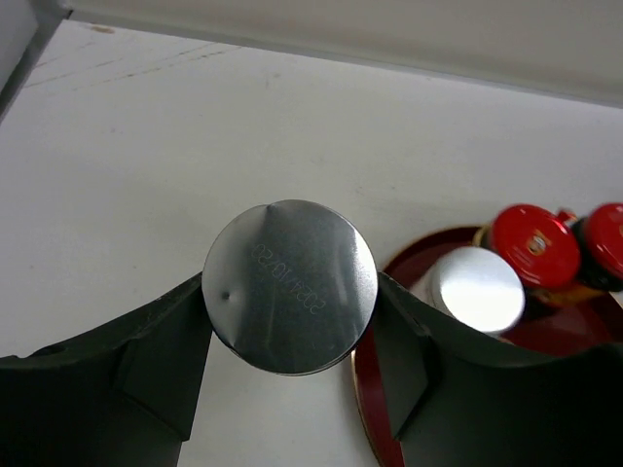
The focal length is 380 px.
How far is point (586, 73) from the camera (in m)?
0.542
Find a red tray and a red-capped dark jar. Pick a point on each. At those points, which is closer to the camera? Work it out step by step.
Red tray: pixel (566, 331), depth ≈ 39.3 cm
Red-capped dark jar: pixel (532, 237), depth ≈ 27.6 cm
Compare the depths: 27.6 < 39.3
Closer to the camera: red-capped dark jar
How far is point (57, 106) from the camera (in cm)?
45.4
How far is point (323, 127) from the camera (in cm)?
47.8
